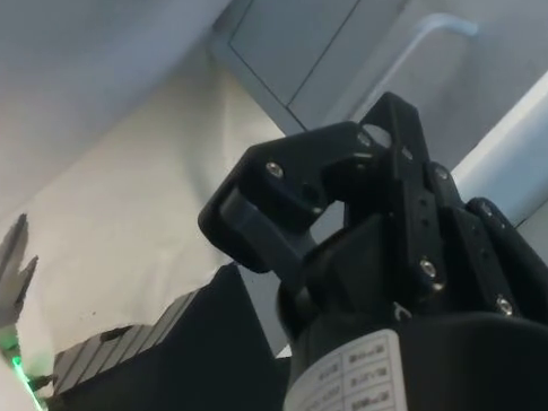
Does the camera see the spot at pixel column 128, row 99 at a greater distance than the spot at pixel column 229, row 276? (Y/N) N
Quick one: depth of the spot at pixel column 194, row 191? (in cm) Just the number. 79.4
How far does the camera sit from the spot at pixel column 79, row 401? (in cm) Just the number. 111.0
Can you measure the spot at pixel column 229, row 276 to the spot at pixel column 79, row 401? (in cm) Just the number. 31.0
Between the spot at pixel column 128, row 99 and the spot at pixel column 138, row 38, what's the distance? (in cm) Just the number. 4.9
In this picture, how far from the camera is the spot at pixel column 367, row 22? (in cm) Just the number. 48.0
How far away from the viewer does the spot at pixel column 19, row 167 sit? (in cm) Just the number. 53.3
